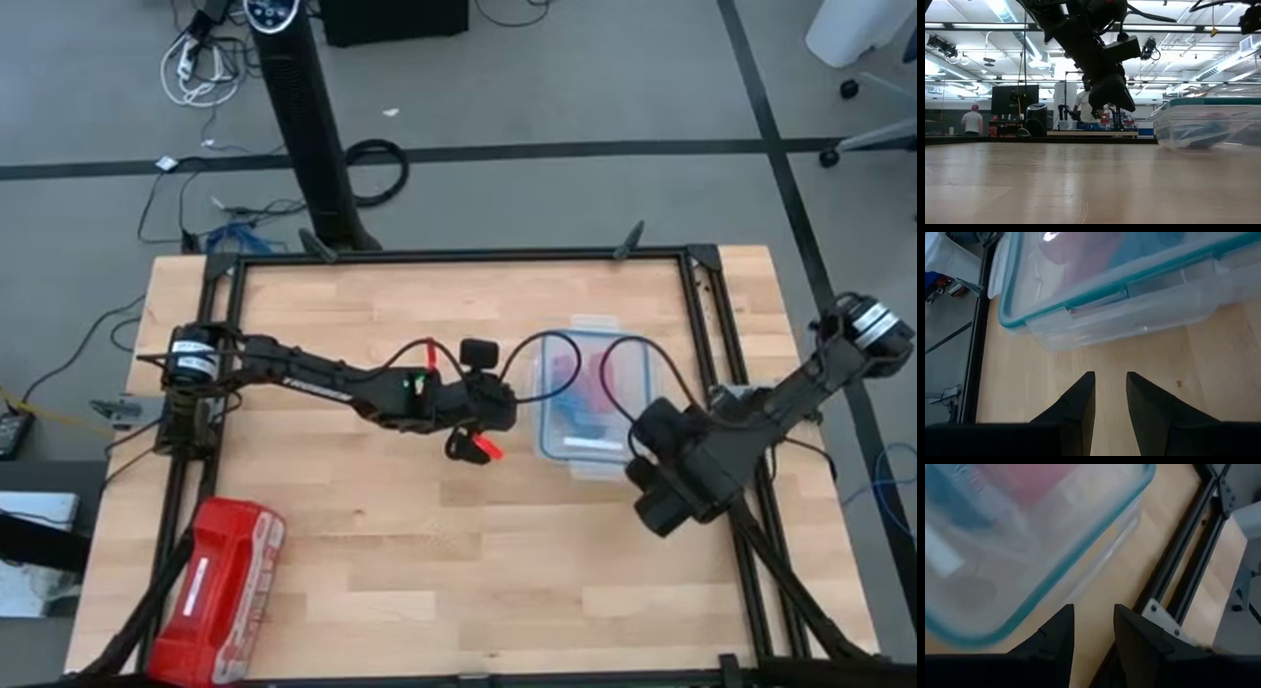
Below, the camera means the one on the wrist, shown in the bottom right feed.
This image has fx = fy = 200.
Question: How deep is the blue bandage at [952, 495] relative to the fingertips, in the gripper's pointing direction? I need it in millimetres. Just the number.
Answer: 101

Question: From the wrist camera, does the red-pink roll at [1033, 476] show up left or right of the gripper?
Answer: left

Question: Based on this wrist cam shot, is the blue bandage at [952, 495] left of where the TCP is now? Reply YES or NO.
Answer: YES

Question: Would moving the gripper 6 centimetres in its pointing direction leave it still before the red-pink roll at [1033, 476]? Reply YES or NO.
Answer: YES

